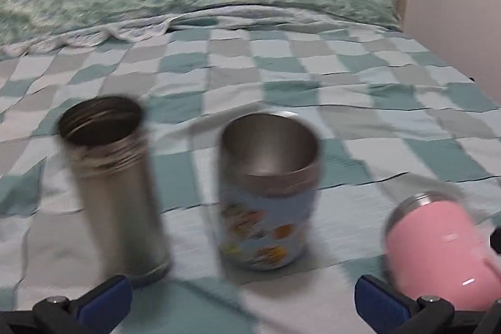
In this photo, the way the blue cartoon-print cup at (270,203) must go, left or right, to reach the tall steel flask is left.
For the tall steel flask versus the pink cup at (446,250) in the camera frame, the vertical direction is up.
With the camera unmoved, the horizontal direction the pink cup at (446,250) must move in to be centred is left.
